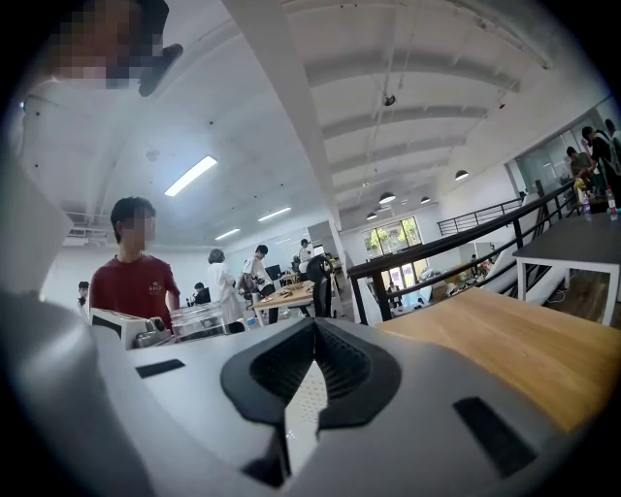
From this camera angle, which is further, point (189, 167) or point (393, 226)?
point (393, 226)

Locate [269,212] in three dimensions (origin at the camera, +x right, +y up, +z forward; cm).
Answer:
(-183.7, 139.3, 573.7)

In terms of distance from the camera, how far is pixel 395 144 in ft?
11.543

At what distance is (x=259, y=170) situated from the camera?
3.454m

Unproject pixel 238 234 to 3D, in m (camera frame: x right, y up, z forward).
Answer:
(-3.231, 0.508, 5.806)

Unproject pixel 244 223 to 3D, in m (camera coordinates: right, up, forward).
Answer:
(-2.935, 0.945, 5.742)

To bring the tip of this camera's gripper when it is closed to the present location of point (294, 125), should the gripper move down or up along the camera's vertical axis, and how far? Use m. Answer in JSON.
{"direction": "up", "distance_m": 0.976}

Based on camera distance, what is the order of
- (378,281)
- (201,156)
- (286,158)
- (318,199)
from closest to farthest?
1. (378,281)
2. (201,156)
3. (286,158)
4. (318,199)

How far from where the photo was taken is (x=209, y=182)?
3164 millimetres

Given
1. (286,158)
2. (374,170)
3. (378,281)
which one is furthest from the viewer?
(374,170)

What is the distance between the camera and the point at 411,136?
3196mm

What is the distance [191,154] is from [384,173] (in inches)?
229.08

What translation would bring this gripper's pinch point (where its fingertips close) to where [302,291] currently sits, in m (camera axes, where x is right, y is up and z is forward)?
(-0.148, -0.517, 1.692)

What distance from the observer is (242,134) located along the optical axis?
87.06 inches

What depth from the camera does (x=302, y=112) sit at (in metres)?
0.825

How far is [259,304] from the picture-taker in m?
1.728

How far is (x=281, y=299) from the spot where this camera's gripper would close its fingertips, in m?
1.725

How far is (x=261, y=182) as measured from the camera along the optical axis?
4.036m

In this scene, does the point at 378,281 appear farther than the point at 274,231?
No

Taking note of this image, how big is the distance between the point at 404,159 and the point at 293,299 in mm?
5461

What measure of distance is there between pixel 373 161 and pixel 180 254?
7463mm

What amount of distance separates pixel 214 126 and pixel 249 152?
99.7 centimetres

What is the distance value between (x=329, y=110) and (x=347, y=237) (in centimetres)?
537.2

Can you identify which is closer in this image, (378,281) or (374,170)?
(378,281)

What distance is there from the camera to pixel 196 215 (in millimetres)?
4385

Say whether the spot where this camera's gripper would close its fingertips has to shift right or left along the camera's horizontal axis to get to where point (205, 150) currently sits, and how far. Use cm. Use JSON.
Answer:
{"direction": "left", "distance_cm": 214.5}

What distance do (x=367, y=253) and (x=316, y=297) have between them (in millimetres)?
6434
